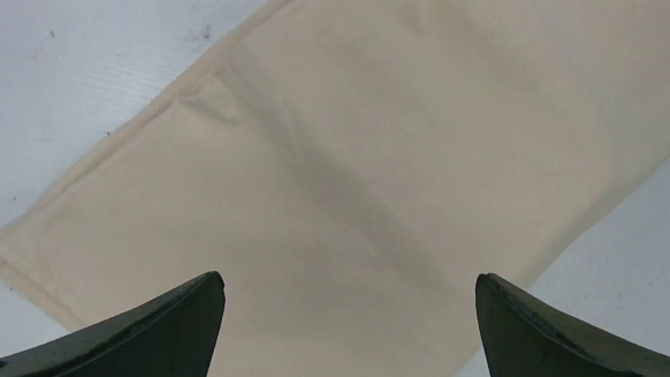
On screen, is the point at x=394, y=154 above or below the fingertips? above
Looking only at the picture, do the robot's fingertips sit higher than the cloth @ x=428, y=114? no
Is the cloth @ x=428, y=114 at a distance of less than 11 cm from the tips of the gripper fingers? no
